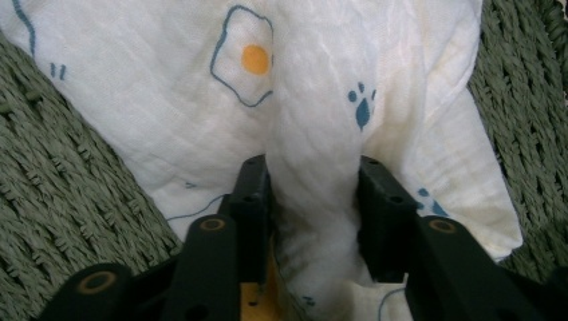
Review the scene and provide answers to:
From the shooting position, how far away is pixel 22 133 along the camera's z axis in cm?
10.5

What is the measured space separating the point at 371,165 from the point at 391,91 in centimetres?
2.5

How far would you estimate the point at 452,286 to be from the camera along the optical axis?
0.171 feet

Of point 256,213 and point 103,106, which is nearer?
point 256,213

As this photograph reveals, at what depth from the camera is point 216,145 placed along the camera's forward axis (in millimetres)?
111

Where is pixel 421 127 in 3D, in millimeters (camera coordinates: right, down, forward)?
(45, -11, 95)

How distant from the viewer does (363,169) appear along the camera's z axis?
88 millimetres

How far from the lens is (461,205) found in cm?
10.5

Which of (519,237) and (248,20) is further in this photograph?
(519,237)

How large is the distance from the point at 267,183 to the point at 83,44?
0.08 m

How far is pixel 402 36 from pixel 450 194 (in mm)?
57

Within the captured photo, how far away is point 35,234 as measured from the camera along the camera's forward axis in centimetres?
10.9

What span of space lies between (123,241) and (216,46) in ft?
0.27

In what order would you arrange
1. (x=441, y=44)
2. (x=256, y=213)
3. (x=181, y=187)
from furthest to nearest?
(x=181, y=187) > (x=441, y=44) > (x=256, y=213)

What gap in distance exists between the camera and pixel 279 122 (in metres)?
0.08

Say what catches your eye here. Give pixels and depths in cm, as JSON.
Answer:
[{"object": "cloth", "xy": [315, 100], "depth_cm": 8.2}, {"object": "basket weave", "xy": [66, 194], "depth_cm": 10.9}]

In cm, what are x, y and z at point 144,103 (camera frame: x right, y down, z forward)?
(-5.1, -2.1, 10.6)

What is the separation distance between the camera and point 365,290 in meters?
0.09
